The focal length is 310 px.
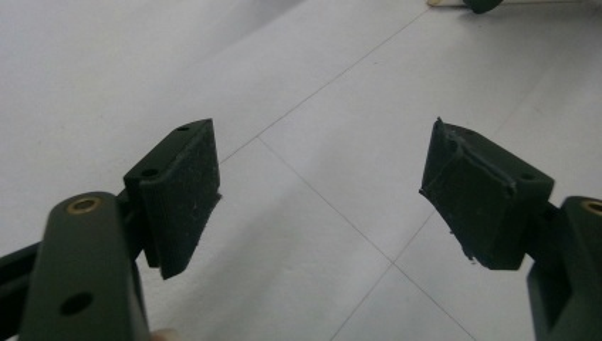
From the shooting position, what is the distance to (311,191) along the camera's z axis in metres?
0.152

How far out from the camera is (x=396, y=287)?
13.4cm

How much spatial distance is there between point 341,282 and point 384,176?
0.058 meters

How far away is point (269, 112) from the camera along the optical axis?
172mm

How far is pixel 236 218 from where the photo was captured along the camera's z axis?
0.142 metres

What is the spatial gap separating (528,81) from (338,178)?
0.156 metres

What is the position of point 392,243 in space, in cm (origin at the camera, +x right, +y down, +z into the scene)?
(4.4, 3.5, 14.4)

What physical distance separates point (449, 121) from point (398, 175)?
5.3 cm

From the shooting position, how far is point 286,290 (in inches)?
5.10

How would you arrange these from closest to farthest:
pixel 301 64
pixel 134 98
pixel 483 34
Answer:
pixel 134 98 → pixel 301 64 → pixel 483 34

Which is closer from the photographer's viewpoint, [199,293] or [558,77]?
[199,293]

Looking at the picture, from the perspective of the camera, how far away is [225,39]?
19.6cm

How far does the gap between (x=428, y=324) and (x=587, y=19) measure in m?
0.281

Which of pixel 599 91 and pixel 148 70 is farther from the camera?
pixel 599 91

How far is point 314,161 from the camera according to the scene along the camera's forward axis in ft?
0.525

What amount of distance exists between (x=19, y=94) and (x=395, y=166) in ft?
0.668

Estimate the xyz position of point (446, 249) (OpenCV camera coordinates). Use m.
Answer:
(0.070, 0.038, 0.145)

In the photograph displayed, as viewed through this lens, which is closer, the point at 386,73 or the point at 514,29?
the point at 386,73

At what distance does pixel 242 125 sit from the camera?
166 mm

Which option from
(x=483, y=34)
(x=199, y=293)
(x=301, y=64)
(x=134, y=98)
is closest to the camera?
(x=199, y=293)

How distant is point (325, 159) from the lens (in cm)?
16.1

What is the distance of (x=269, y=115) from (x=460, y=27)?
0.164m

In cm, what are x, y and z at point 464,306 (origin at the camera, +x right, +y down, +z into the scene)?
(7.3, 6.0, 13.4)
